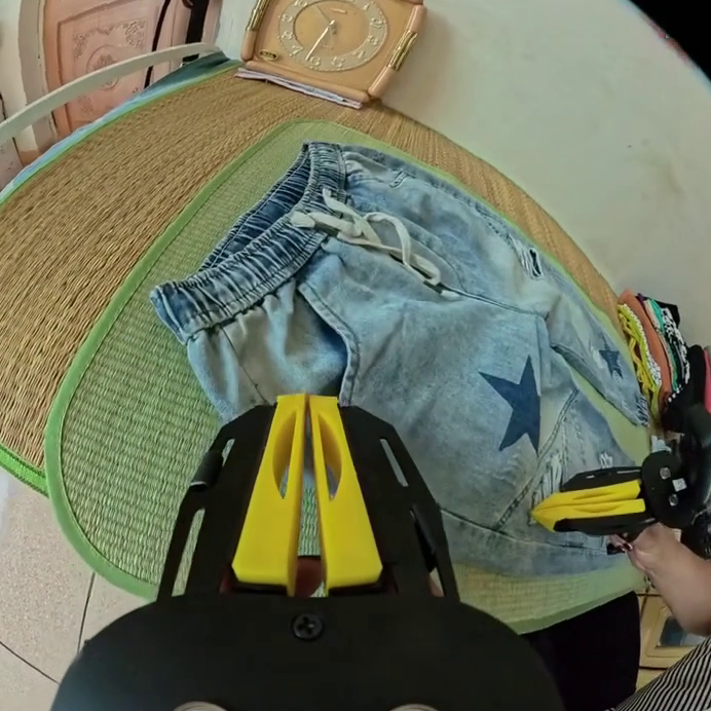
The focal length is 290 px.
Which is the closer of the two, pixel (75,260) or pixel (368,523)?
Pixel (368,523)
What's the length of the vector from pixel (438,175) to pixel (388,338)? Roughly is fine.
Approx. 45 cm
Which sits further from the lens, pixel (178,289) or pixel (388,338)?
Pixel (388,338)
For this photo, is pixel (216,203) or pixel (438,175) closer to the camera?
Pixel (216,203)
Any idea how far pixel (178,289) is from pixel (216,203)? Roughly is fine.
Approx. 15 cm
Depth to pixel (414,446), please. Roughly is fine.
Approx. 22 cm
